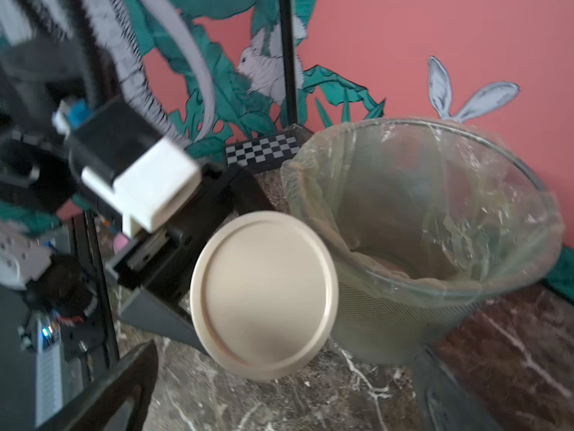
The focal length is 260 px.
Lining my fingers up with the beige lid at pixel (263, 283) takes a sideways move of 1.1 centimetres to the left.
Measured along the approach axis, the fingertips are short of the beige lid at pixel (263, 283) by 4.6 centimetres.
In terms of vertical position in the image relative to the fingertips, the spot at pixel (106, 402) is further down.
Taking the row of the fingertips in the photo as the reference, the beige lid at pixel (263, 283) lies above it.
